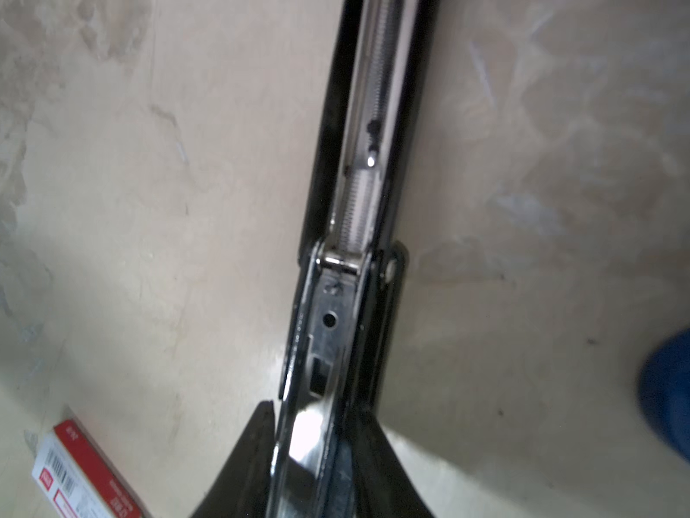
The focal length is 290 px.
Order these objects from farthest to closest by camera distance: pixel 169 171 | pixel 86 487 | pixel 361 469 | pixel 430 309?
pixel 86 487 → pixel 169 171 → pixel 430 309 → pixel 361 469

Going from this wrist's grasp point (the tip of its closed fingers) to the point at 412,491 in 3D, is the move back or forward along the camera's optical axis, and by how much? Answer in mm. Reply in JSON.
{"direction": "back", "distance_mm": 31}

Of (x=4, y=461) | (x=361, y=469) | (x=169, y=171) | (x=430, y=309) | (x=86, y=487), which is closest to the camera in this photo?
(x=361, y=469)

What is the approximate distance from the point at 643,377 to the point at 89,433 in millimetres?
245

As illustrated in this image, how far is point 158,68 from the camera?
0.118 meters

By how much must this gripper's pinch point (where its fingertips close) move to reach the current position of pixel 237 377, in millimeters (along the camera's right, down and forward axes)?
(-35, -1, 28)

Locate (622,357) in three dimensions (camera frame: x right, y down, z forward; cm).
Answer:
(7.4, 2.5, 8.8)

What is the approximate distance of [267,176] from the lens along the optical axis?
4.33 inches

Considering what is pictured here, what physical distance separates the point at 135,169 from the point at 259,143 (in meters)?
0.069

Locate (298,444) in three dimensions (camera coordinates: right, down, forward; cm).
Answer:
(-1.4, 5.1, 8.6)

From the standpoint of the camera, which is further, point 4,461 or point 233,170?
point 4,461

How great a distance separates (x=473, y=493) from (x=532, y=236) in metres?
0.080

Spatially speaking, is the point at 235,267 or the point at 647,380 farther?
the point at 235,267

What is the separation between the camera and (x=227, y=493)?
0.191 ft

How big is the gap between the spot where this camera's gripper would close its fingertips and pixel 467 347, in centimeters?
5.5

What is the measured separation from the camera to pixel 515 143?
0.089 metres

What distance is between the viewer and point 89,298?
144 mm

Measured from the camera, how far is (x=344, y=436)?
0.086m

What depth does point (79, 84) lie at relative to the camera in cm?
13.2

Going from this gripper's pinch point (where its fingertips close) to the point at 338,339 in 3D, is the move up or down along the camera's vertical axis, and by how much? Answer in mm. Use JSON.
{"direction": "up", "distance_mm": 28}

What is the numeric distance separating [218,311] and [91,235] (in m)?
0.087

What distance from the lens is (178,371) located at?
131mm

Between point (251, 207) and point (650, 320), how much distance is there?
0.125 meters

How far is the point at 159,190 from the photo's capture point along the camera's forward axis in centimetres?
12.4

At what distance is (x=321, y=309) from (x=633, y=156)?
8.9cm

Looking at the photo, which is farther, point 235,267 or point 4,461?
point 4,461

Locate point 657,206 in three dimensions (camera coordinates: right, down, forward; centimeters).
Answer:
(7.8, -1.3, 8.3)
